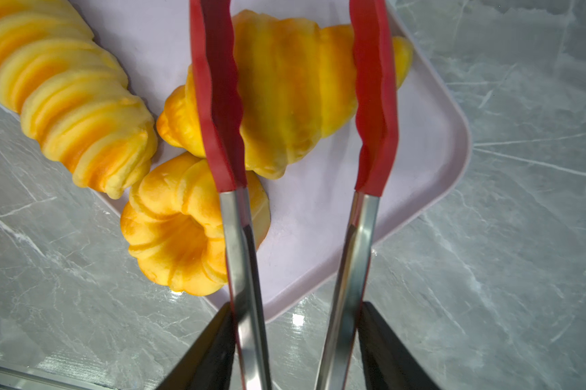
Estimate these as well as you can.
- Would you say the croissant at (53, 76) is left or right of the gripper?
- Left.
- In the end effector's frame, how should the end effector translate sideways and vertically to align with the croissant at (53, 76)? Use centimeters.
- Move 13.3 centimeters to the left and 8.1 centimeters up.
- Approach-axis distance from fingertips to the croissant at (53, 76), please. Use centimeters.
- That'd be 7.0 centimeters.
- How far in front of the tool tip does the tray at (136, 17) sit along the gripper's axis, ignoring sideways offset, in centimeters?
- That'd be 11.3 centimeters.
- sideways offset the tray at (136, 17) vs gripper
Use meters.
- My estimate is 0.106 meters to the left.
